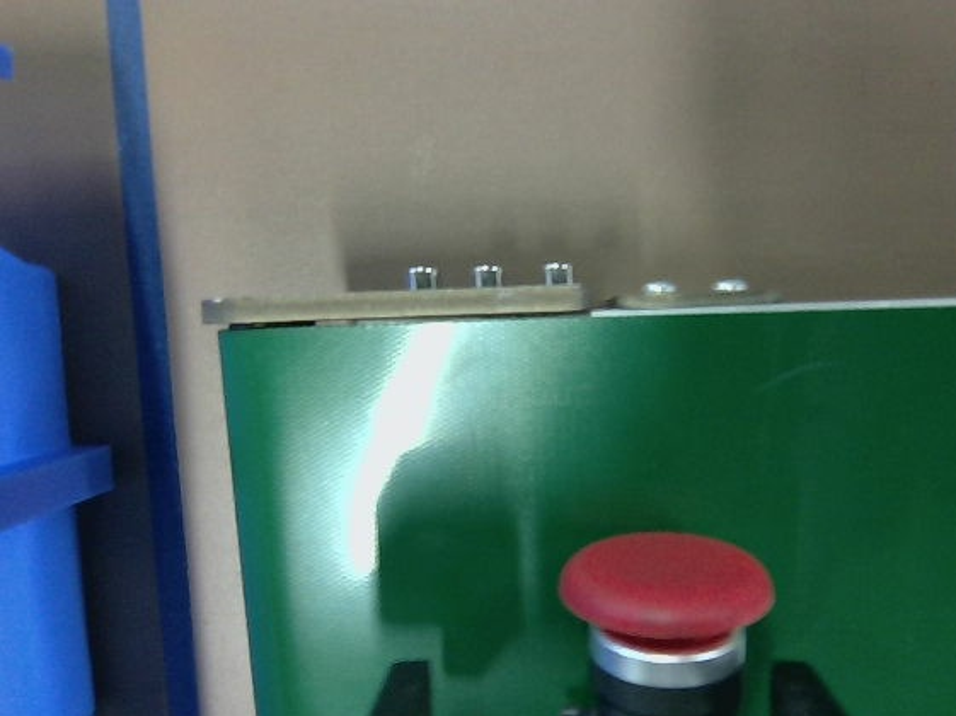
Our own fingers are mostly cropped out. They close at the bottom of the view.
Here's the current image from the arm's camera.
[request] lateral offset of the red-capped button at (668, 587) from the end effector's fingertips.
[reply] 0.4 in right
